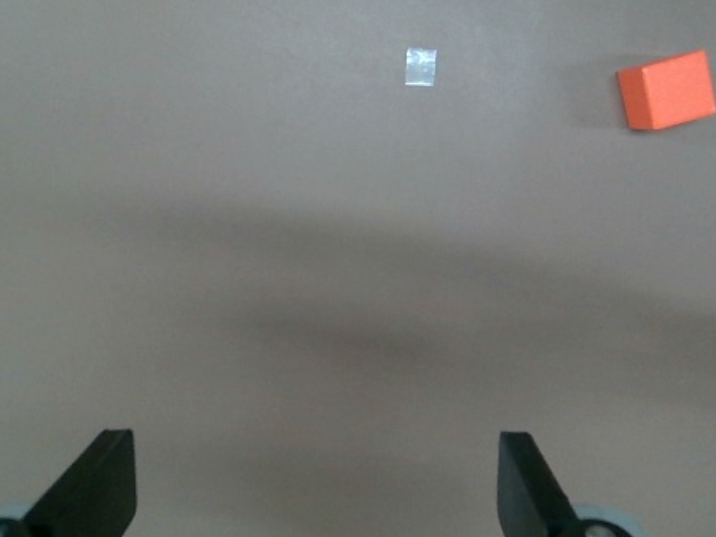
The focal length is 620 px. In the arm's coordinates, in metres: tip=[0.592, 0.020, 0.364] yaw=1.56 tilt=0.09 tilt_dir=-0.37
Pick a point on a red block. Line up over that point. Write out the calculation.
Red block: at (665, 93)
Going straight down, the gripper lands at: (359, 209)
Gap right in the picture ≈ 0.233 m
Gap up in the picture ≈ 0.094 m
Picture right, in the arm's axes = (cos(yaw), sin(yaw)) = (cos(1.56), sin(1.56)) = (0.011, 1.000)
Picture up, in the arm's axes = (-sin(yaw), cos(yaw)) = (-1.000, 0.011)
Move = gap right × picture right + gap up × picture up = 0.233 × (0.011, 1.000) + 0.094 × (-1.000, 0.011) = (-0.091, 0.234) m
New position = tip + move = (0.592, 0.020) + (-0.091, 0.234) = (0.501, 0.254) m
Length of the move = √((-0.091)² + 0.234²) = 0.251 m
Lined up before moving (within 0.02 m)? 0.251 ≥ 0.02, so no
